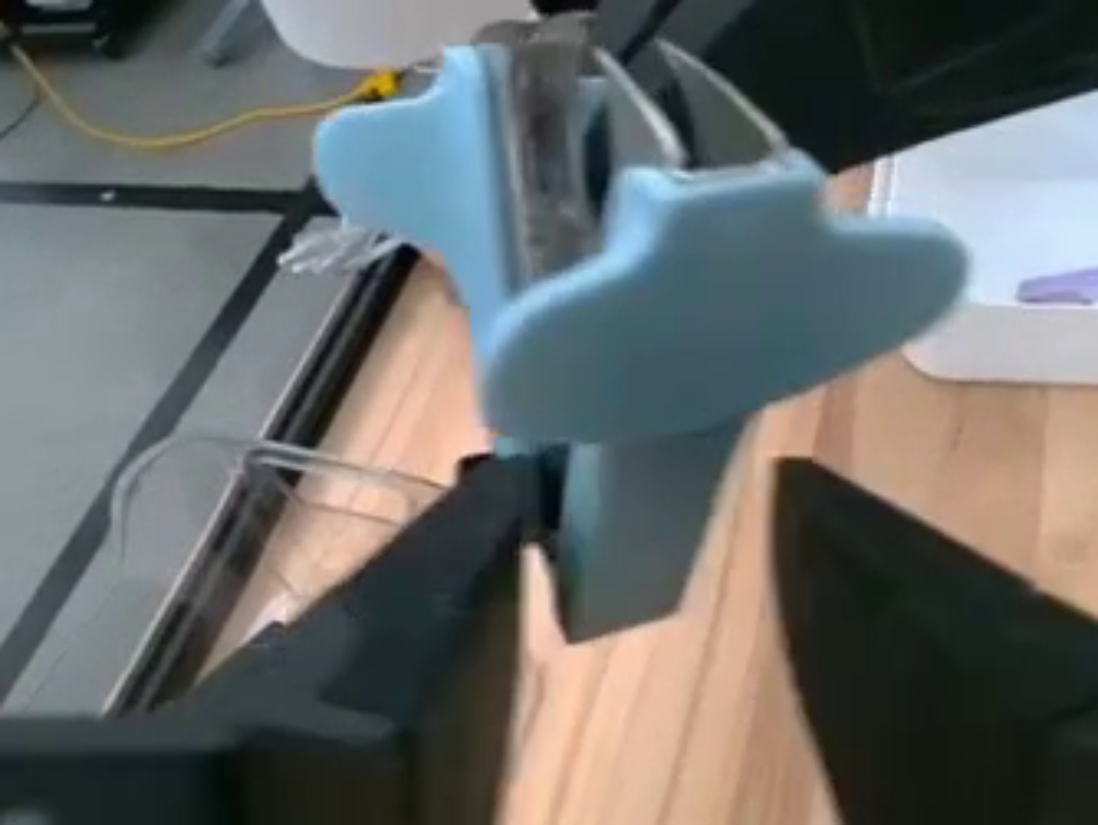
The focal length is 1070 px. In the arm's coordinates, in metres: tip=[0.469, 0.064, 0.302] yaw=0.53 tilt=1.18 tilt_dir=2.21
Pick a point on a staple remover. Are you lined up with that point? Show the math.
Staple remover: pixel (599, 271)
Going straight down, the gripper lands at: (655, 515)
Gap right in the picture ~ 0.004 m
Gap up in the picture ~ -0.008 m, after correcting for the viewing angle (in raw pixels, the point is above the landing spot)
Picture right, in the arm's axes = (cos(yaw), sin(yaw)) = (cos(0.53), sin(0.53)) = (0.863, 0.506)
Picture up, in the arm's axes = (-sin(yaw), cos(yaw)) = (-0.506, 0.863)
Move = gap right * picture right + gap up * picture up = 0.004 * (0.863, 0.506) + (-0.008) * (-0.506, 0.863) = (0.008, -0.005) m
New position = tip + move = (0.469, 0.064) + (0.008, -0.005) = (0.477, 0.059) m
Distance to move = sqrt(0.008**2 + (-0.005)**2) = 0.009 m
Lined up (within 0.02 m)? 0.009 < 0.02, so yes
